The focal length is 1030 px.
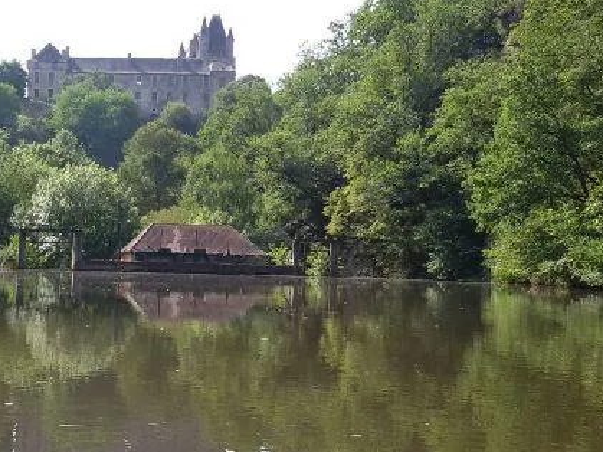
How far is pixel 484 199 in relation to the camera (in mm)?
48287

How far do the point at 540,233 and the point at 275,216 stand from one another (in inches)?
1076

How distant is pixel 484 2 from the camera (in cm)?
6072

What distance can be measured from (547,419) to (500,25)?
52.6 m

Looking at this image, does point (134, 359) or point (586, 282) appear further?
point (586, 282)

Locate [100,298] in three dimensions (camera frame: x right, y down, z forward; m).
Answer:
(-5.81, 2.10, 29.38)

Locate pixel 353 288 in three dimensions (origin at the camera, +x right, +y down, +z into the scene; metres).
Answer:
(2.08, 2.53, 41.92)

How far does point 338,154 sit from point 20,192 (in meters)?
25.7

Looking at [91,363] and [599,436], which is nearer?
[599,436]

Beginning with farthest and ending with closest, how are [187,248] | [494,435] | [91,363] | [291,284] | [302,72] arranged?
[302,72]
[187,248]
[291,284]
[91,363]
[494,435]

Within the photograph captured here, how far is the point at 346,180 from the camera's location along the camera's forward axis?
66.8 m

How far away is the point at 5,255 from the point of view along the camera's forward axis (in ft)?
206

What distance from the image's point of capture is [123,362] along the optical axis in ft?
44.2

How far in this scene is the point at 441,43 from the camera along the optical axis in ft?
202

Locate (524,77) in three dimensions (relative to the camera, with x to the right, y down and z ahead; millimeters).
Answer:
(8948, -5995, 42571)

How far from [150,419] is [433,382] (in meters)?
4.12

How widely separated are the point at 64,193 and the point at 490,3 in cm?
2907

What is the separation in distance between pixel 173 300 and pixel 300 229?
36652 millimetres

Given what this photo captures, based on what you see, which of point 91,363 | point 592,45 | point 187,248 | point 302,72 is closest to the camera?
point 91,363

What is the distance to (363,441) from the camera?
8613mm

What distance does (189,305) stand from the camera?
27665mm

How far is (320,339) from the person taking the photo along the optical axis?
57.7 feet

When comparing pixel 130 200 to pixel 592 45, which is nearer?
pixel 592 45
